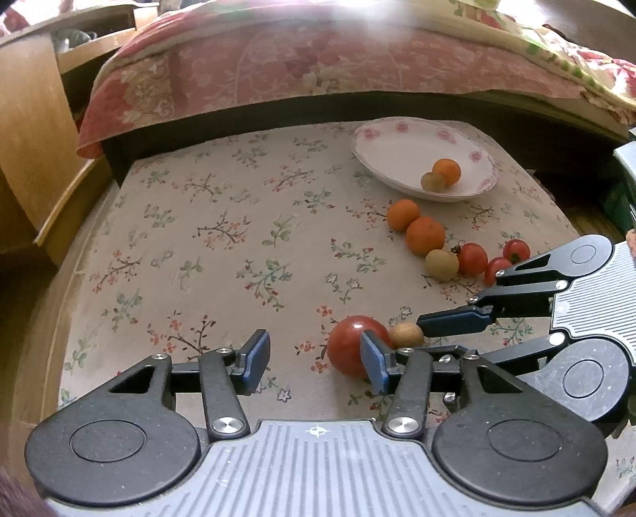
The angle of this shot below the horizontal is 50°.
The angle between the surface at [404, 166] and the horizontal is 3°.
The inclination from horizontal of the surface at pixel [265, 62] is 72°.
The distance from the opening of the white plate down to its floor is 2.8 centimeters.
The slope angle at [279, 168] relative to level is 0°.
